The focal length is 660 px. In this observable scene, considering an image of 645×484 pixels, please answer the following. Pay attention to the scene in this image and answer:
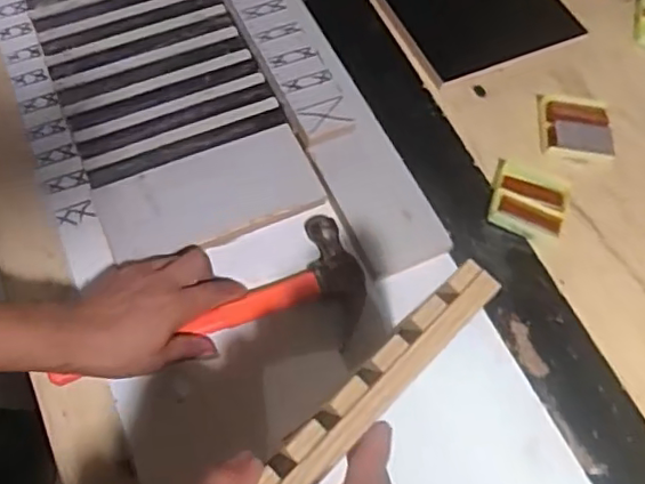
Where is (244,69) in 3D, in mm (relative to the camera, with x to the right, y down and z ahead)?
(-74, -165, 616)

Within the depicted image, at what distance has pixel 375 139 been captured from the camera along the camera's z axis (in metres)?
0.590

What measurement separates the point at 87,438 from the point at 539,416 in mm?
340

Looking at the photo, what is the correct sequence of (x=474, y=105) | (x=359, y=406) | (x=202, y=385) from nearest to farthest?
(x=359, y=406) < (x=202, y=385) < (x=474, y=105)

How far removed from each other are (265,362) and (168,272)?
0.106 metres

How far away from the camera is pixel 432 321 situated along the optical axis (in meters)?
0.367

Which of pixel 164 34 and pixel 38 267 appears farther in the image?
pixel 164 34

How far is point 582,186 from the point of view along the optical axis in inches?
25.67

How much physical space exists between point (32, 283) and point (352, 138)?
0.304 meters

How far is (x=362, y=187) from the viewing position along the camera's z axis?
583 mm

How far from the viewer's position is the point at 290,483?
0.323m

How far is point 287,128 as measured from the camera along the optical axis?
1.934ft

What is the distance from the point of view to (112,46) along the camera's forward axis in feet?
1.981

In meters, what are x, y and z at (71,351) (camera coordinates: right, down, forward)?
(-0.168, 0.073, 0.434)

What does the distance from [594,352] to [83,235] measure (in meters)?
0.433

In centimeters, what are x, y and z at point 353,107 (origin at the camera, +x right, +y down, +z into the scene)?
(2.7, -12.0, 59.2)

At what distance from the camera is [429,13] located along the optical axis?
0.883 metres

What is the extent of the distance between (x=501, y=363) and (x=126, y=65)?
41.2 centimetres

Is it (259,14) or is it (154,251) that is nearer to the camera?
(154,251)

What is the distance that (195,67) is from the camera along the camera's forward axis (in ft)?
1.985

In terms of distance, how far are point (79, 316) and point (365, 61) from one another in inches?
16.56

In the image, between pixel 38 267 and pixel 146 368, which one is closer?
pixel 146 368

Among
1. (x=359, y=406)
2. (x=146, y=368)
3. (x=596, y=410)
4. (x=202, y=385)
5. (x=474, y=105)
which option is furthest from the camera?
(x=474, y=105)
